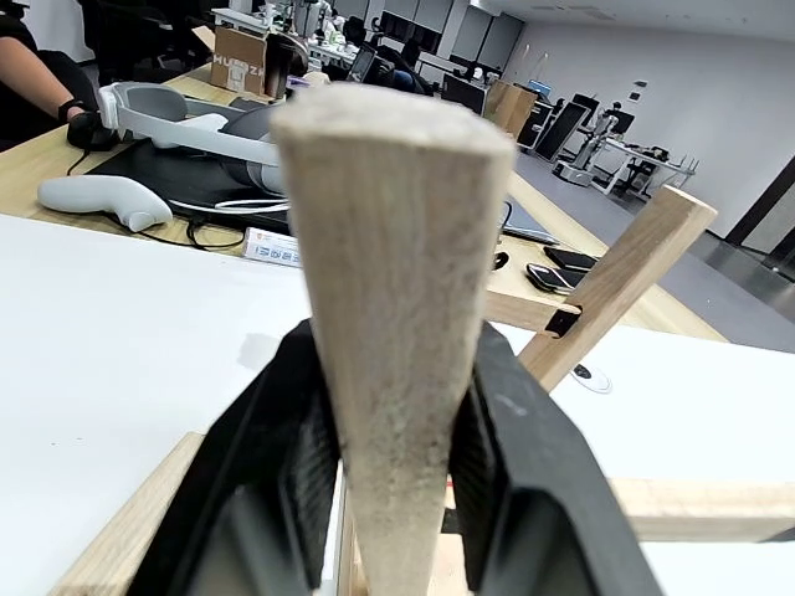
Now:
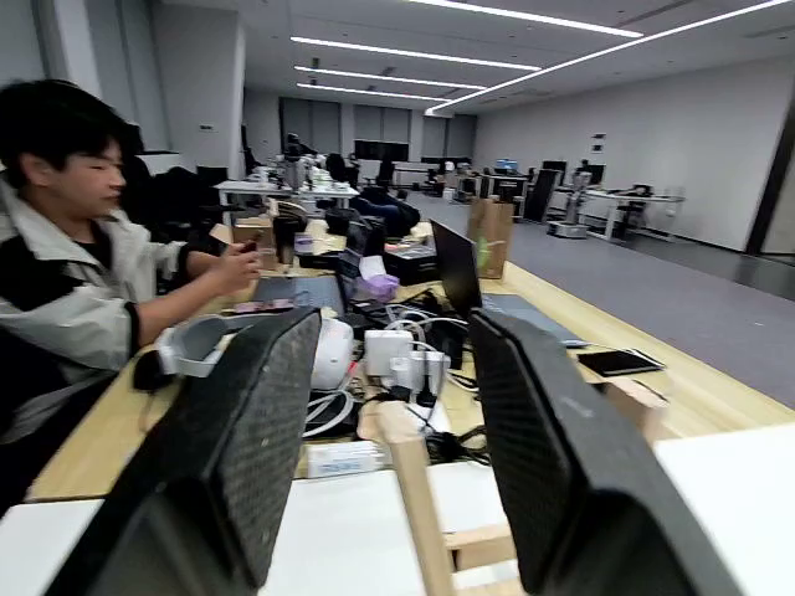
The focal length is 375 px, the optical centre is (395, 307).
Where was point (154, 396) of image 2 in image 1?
[86, 156]
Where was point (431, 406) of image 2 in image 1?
hidden
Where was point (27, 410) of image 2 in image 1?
out of view
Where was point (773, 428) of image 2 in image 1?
[703, 350]
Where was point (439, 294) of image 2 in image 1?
hidden
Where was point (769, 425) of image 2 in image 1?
[700, 347]
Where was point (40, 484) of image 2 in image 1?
out of view
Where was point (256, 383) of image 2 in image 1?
on the gripper
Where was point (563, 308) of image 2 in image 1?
[548, 218]
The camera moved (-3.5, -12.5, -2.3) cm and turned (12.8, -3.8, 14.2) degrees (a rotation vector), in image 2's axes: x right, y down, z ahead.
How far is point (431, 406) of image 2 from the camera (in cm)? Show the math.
In image 1: hidden, so can't triangulate
Depth by eye ≈ 57.5 cm
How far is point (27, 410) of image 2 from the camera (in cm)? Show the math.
In image 1: out of view, so can't triangulate
Depth by eye ≈ 70.5 cm
